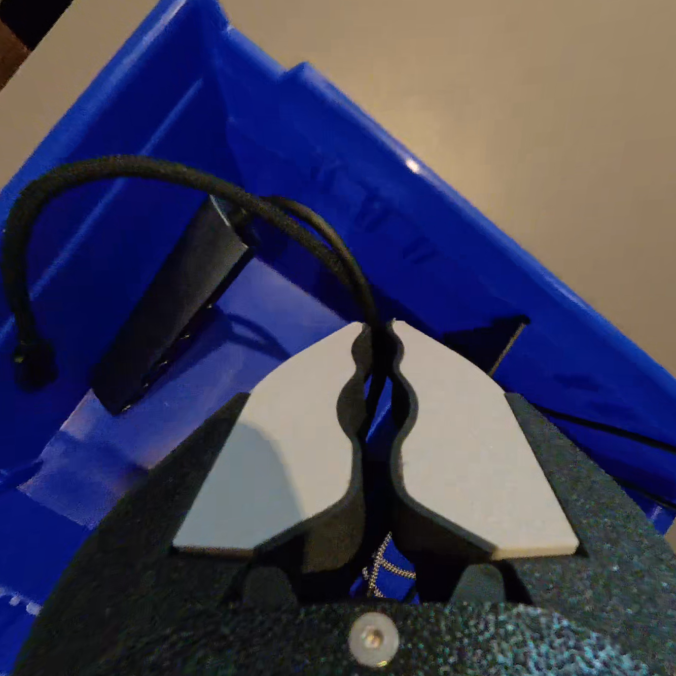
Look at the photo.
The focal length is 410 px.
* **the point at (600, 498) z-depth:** 66 millimeters
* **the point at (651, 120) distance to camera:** 244 millimeters
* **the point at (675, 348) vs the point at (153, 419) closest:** The point at (153, 419)
